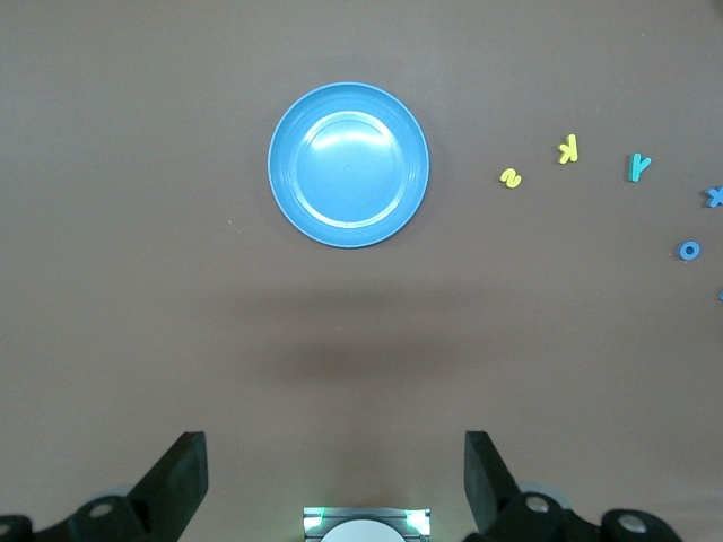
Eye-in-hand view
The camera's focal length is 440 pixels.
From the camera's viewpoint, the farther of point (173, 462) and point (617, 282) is point (617, 282).
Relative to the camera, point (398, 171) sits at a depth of 55.1 centimetres.
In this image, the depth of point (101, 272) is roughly 58.9 centimetres.
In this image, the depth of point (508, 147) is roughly 55.2 centimetres.
